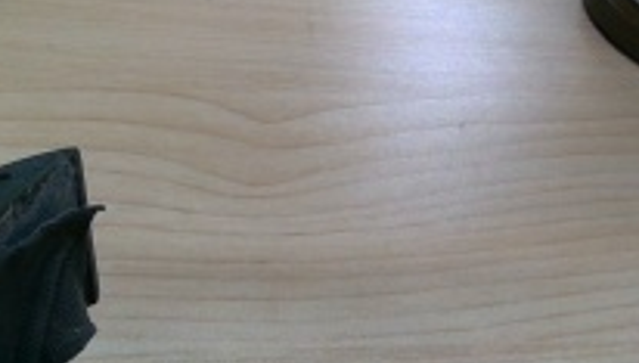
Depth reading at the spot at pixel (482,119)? About 20 centimetres.
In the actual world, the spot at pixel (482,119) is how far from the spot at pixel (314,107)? About 5 centimetres.
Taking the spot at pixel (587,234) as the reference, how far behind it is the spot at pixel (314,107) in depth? About 3 centimetres.
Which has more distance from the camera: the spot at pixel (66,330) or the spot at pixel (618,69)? The spot at pixel (618,69).
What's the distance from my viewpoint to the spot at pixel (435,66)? About 22 centimetres.
